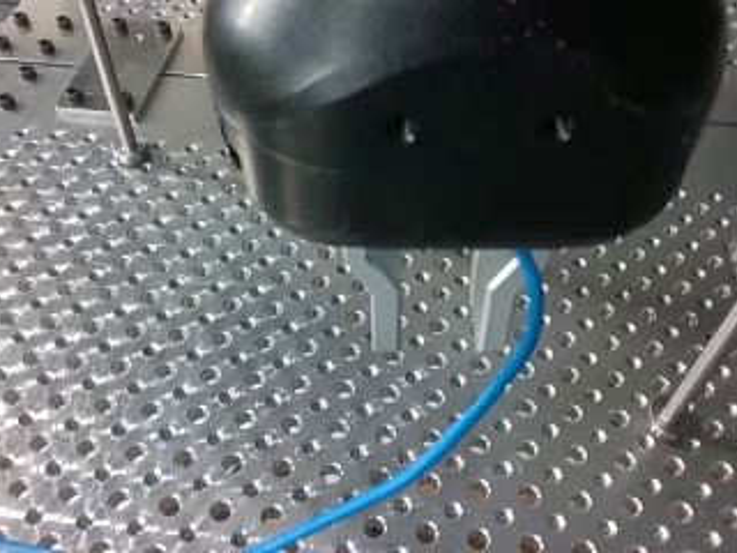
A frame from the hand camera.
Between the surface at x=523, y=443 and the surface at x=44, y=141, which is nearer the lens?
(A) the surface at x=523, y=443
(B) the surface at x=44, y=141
A
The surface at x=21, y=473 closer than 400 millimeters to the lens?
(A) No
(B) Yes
B
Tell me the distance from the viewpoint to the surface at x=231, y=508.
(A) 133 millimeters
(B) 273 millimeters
B
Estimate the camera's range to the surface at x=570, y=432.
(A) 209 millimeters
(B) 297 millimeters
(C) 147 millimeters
B
